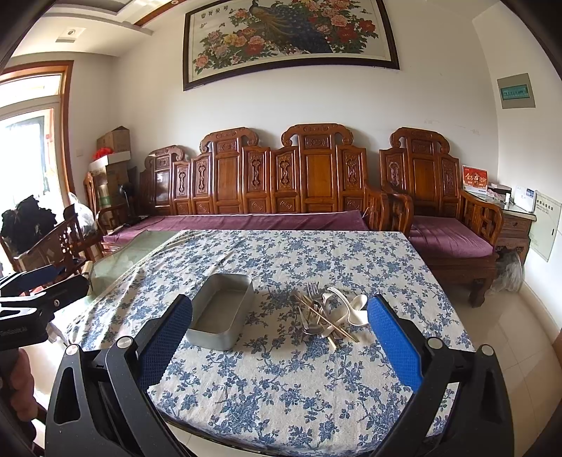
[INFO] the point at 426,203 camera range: 52 in.
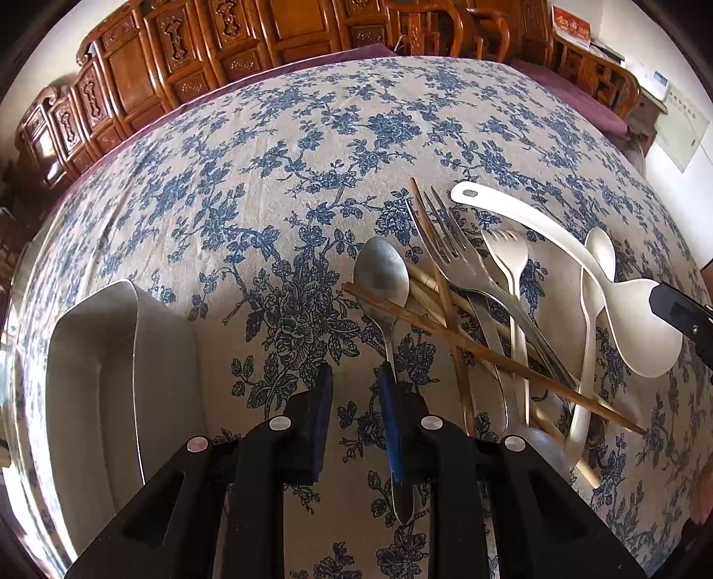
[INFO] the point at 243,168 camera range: 8 in.
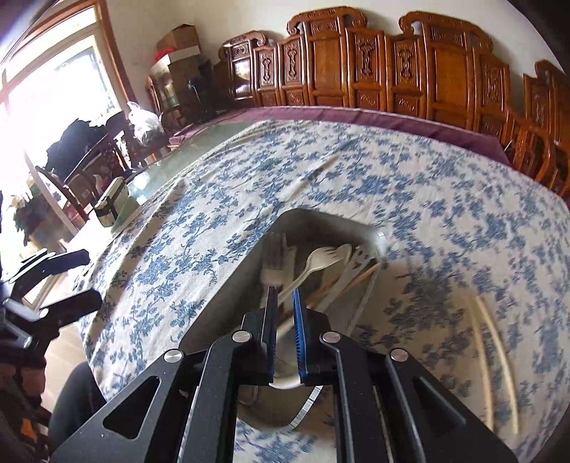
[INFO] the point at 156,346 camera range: 9 in.
